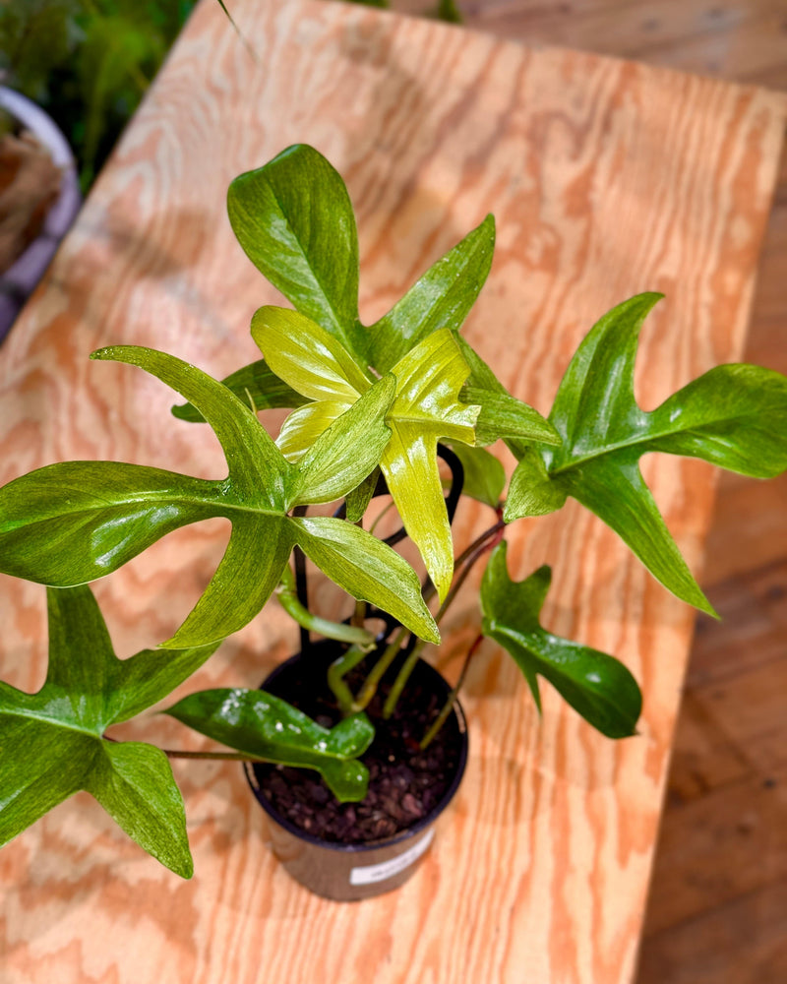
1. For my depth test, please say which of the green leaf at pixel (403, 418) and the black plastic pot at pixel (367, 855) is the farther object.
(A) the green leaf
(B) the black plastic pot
B
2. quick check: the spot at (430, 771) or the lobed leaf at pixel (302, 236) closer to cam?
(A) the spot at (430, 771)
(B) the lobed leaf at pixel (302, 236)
B
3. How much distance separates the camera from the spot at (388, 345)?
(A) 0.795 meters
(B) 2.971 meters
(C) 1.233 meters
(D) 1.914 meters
A
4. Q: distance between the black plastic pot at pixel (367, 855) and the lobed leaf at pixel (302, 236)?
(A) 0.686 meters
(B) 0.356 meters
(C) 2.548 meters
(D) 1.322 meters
B
